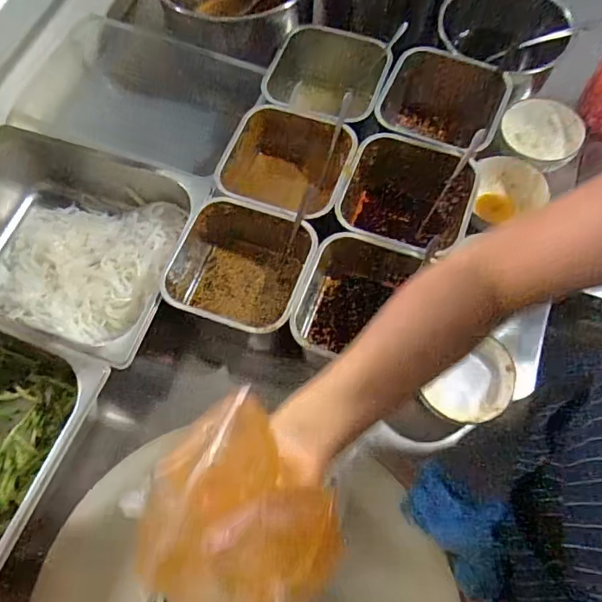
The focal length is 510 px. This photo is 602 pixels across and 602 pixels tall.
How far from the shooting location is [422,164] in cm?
70.9

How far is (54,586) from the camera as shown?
1.853ft

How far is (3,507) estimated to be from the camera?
0.580 m

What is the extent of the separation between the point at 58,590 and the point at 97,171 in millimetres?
521

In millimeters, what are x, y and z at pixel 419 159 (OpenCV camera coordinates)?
(162, -194, 706)

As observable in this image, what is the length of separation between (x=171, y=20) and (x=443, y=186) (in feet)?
1.527

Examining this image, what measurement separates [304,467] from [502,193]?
21.90 inches

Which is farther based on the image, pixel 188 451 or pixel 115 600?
pixel 115 600

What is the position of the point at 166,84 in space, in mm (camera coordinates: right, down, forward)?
(-226, -363, 864)

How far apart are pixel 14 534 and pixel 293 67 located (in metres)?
0.729

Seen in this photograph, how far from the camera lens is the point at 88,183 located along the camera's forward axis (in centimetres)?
72.0

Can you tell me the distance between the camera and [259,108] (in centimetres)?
70.4

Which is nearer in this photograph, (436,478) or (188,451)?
(188,451)

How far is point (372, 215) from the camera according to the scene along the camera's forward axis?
0.752 meters

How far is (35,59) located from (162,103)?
20.4cm

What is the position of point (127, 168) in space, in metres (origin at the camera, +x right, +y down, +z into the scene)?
(-0.229, -0.175, 0.675)

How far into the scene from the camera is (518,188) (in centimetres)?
74.8

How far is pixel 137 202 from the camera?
0.725 metres

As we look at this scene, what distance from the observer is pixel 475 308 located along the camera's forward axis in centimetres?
41.6

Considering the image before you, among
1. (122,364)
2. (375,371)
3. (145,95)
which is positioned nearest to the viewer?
(375,371)

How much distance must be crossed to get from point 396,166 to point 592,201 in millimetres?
379

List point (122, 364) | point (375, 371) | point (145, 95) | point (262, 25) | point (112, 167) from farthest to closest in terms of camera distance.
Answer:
1. point (145, 95)
2. point (262, 25)
3. point (112, 167)
4. point (122, 364)
5. point (375, 371)

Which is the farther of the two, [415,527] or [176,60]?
[176,60]
